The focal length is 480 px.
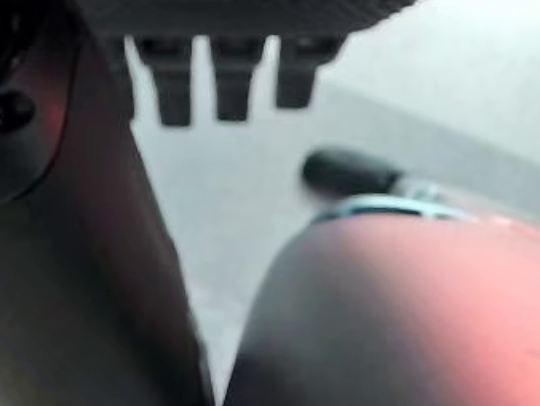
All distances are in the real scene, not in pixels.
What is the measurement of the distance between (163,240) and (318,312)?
24 millimetres

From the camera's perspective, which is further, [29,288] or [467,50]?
[467,50]

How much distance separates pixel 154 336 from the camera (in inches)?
2.68

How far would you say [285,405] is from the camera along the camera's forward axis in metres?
0.070

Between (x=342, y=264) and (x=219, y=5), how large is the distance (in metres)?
0.042

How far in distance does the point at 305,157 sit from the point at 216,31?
56.1cm

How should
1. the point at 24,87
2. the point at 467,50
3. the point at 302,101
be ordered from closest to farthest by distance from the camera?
1. the point at 24,87
2. the point at 302,101
3. the point at 467,50

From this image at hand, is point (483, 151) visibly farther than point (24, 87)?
Yes

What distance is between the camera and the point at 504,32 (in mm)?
620

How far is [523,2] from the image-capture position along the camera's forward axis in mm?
615

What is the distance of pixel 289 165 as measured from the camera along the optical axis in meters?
0.637

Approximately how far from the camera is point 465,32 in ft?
2.031

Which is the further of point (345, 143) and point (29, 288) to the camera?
point (345, 143)

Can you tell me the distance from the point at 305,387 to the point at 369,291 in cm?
1.5

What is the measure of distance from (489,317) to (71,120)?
0.054m

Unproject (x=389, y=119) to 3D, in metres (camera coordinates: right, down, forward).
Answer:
(0.142, -0.103, 0.631)

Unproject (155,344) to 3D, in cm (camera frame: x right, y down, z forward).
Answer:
(-1.6, 2.0, 6.9)

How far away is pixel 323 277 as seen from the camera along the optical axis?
0.243ft

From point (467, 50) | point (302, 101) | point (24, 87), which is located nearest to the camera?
point (24, 87)

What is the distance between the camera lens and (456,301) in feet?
0.212

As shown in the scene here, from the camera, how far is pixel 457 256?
72mm

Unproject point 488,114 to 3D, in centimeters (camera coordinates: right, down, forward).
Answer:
(25.3, -10.6, 63.4)

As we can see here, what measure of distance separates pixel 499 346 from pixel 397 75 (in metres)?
0.602
